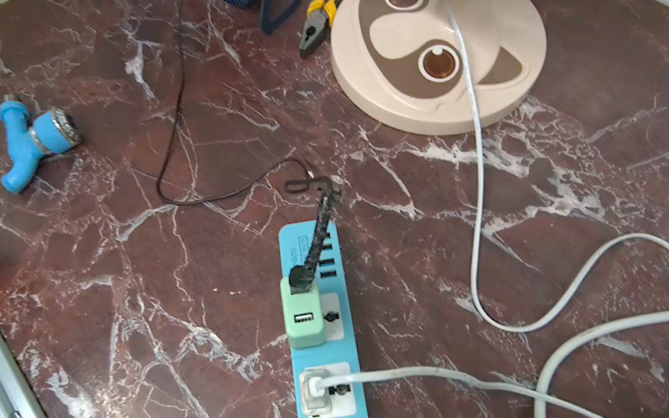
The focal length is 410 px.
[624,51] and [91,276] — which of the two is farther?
[624,51]

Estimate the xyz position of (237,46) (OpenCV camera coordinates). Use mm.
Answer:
(-115, -174, 480)

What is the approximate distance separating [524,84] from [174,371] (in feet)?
1.328

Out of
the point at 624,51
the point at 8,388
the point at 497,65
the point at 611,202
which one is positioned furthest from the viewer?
the point at 624,51

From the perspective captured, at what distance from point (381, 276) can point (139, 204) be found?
0.793 ft

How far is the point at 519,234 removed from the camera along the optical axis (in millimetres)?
376

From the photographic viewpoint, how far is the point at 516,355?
1.087 ft

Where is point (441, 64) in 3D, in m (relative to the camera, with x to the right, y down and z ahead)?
(0.101, -0.131, 0.423)

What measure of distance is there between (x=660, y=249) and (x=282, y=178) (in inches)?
13.05

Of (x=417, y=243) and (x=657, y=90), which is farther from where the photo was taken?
(x=657, y=90)

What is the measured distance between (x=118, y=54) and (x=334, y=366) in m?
0.420

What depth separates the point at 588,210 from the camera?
386 mm

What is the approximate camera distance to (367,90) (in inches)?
16.59

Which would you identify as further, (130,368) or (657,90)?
(657,90)

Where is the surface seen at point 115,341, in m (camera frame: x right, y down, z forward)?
(-0.189, 0.106, 0.332)

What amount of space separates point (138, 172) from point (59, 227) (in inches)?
3.53

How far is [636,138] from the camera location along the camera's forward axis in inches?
16.48

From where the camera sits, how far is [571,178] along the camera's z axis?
40.1 centimetres

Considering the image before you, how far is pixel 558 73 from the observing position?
45.5cm

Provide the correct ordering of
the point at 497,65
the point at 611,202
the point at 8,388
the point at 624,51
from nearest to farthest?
the point at 8,388, the point at 611,202, the point at 497,65, the point at 624,51

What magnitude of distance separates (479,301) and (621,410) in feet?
0.388

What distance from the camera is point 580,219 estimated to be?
15.05 inches

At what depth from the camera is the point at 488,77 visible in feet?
1.392
